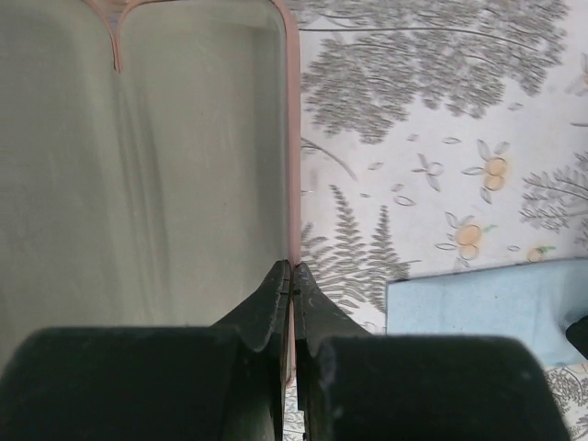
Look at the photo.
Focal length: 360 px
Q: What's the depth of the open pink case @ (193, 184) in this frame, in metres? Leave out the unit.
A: 0.159
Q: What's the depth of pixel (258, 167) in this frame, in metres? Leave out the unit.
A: 0.155
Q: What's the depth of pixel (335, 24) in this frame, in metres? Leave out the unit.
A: 0.149
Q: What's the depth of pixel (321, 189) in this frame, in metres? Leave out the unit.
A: 0.171
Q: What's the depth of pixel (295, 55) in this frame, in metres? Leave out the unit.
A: 0.144
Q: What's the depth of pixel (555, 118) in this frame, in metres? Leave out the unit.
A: 0.170
